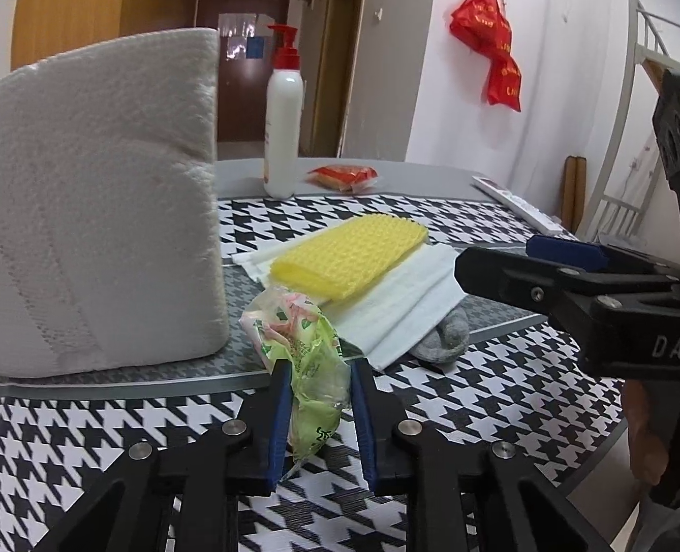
Quick one: depth of the surface at column 460, row 103, in centimetres? -> 126.4 cm
Tell me which of the surface at column 115, row 65 and the surface at column 444, row 411 is more distant from the lens. -> the surface at column 444, row 411
what depth is the surface at column 136, row 396 at
Give it in centimetres. -> 13.2 cm
Tell me how far into the scene the surface at column 416, row 285 sits, measured from the camera. Give it in centimetres. -> 20.7 cm
How far does the surface at column 547, row 407 sit from the surface at column 136, row 396, in centimetres? -> 25.0 cm
From where this photo was taken, how far away is the surface at column 304, row 123, in centimetres? -> 291.8 cm
How far away does the surface at column 547, row 407 sit from the point where this was shot, in centimetres? -> 16.1 cm
What is the direct line distance between the surface at column 416, row 285 and the surface at column 115, row 65, in centimetres? -> 20.4 cm
